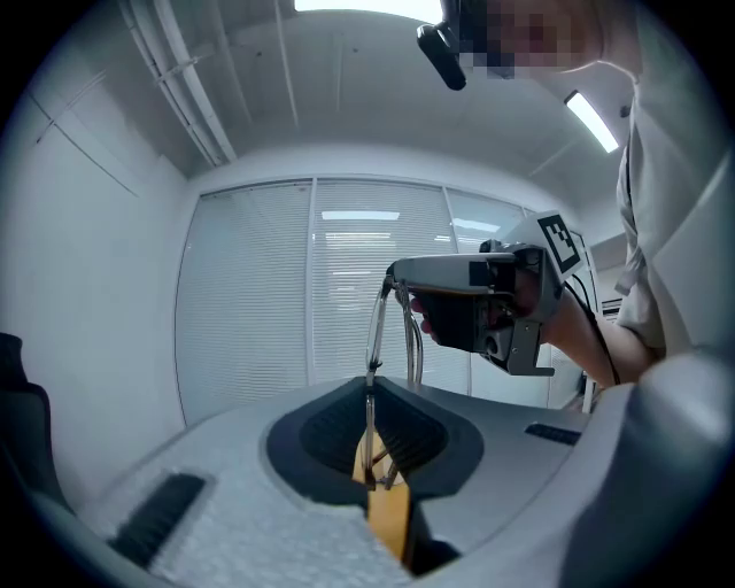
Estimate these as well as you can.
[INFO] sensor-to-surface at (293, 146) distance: 1.216 m
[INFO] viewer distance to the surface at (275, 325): 0.991 m
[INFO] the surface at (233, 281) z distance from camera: 0.996 m
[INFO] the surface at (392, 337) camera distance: 1.063 m
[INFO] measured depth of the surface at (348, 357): 1.014 m
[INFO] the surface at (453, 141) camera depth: 1.484 m
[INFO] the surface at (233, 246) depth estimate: 1.032 m
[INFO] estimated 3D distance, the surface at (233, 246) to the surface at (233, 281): 0.266 m
